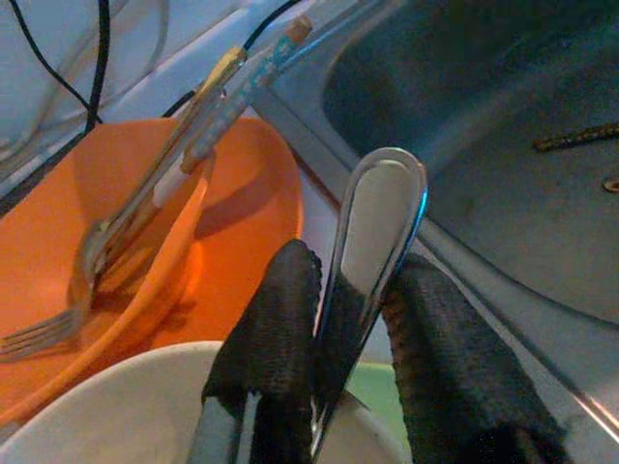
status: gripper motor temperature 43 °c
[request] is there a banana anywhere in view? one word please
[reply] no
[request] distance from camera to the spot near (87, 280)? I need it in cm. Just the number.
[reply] 24.0
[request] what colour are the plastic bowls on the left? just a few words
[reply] bright orange
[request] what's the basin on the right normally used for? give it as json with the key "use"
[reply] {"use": "washing dishes"}
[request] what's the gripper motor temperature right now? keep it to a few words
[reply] 43 °c
